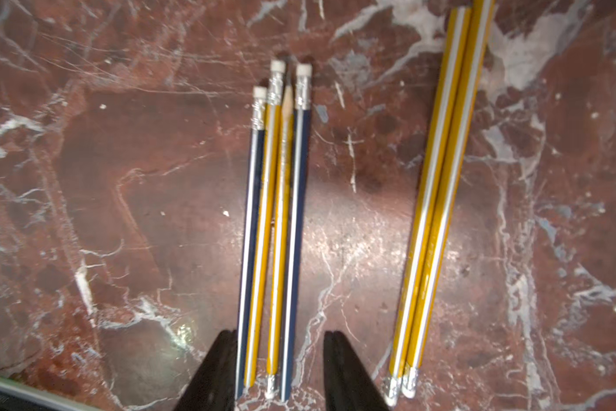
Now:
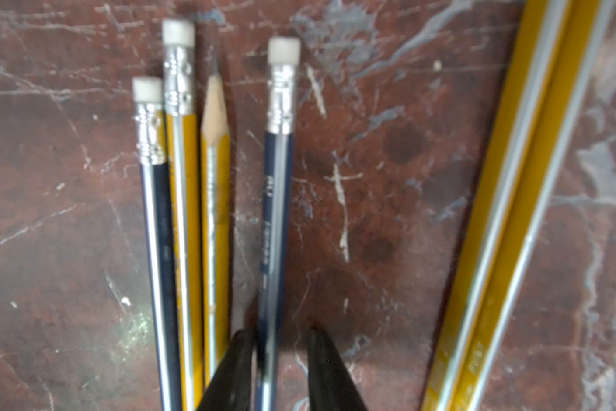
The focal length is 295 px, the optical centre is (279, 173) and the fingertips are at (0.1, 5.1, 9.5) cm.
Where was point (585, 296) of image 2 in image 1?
[499, 221]
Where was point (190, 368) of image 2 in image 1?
[260, 255]
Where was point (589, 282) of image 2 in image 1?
[500, 212]
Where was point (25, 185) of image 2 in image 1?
[184, 141]
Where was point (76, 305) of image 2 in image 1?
[197, 215]
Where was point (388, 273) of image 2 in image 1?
[378, 201]
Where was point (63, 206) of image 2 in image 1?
[201, 154]
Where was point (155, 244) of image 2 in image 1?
[253, 174]
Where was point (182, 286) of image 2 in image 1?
[263, 200]
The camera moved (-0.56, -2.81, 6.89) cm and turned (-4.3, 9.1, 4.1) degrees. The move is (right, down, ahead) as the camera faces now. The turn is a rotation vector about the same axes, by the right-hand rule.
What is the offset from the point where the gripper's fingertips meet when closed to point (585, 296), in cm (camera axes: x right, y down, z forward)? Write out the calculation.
Same point in image 1: (499, 221)
Lens distortion: small
Without the rotation = (499, 221) rotated by (4.3, -9.1, -4.1) degrees = (434, 182)
Parallax in x = 434 - 585 = -151 px
Pixels from centre = 434 - 279 = 155 px
Depth = (focal length × move right - pixels from centre × move ahead) / parallax = (295 × (-0.56) - 155 × 6.89) / (-151) = (-165.2 - 1067.95) / (-151) = -1233.15 / (-151) = 8.2 cm
Right of the camera ≈ 8.5 cm
Down from the camera ≈ 3.2 cm
Offset = (right, down, depth) - fingertips = (8.5, 3.2, 8.2) - (0.1, 5.1, 9.5) = (8.4, -1.9, -1.3) cm
Would closing now pinch that exact spot? no
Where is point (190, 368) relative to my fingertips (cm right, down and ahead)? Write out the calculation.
Same point in image 1: (260, 255)
Lens distortion: small
Without the rotation = (260, 255) rotated by (4.3, -9.1, -4.1) degrees = (218, 236)
Parallax in y = 236 - 368 = -132 px
Pixels from centre = 236 - 173 = 63 px
Depth = (focal length × move down - pixels from centre × move ahead) / parallax = (295 × (-2.81) - 63 × 6.89) / (-132) = (-828.95 - 434.07) / (-132) = -1263.02 / (-132) = 9.6 cm
Right of the camera ≈ -2.9 cm
Down from the camera ≈ 5.9 cm
Offset = (right, down, depth) - fingertips = (-2.9, 5.9, 9.6) - (0.1, 5.1, 9.5) = (-3.0, 0.8, 0.1) cm
Would closing now pinch that exact spot? maybe
